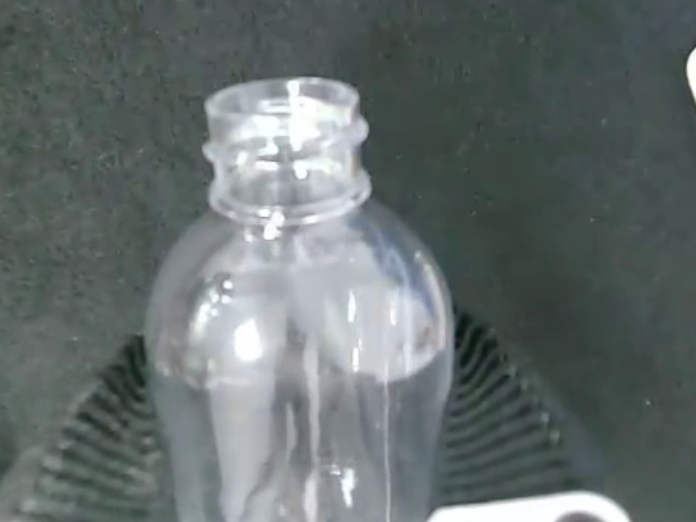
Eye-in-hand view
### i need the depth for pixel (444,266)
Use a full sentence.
Pixel (444,266) appears at a camera distance of 0.178 m.

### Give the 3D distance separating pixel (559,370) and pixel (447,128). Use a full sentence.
The vector from pixel (559,370) to pixel (447,128) has a length of 0.070 m.

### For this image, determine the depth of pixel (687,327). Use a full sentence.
The distance from the camera to pixel (687,327) is 0.187 m.

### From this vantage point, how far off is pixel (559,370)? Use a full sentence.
From the lens, pixel (559,370) is about 0.185 m away.

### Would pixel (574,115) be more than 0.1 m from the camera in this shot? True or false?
true

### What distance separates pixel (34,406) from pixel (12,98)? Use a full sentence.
Pixel (34,406) and pixel (12,98) are 0.074 m apart.

